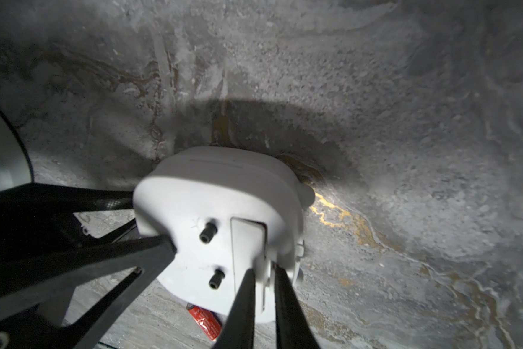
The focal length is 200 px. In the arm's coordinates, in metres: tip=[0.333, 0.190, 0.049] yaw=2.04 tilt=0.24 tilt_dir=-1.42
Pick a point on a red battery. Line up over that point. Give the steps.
Red battery: at (203, 316)
Where the gripper would land: (269, 277)
Offset right in the picture ≈ -0.070 m
Offset up in the picture ≈ -0.108 m
Picture right, in the arm's axes = (cos(yaw), sin(yaw)) = (cos(2.04), sin(2.04)) = (-0.452, 0.892)
Picture up, in the arm's axes = (-sin(yaw), cos(yaw)) = (-0.892, -0.452)
Move = offset right × picture right + offset up × picture up = -0.070 × (-0.452, 0.892) + (-0.108) × (-0.892, -0.452) = (0.128, -0.014) m
Goal = tip + move = (0.333, 0.190) + (0.128, -0.014) = (0.461, 0.176) m
Distance to move = √(0.128² + (-0.014)²) = 0.129 m
Lined up before moving (within 0.02 m)? 0.129 ≥ 0.02, so no
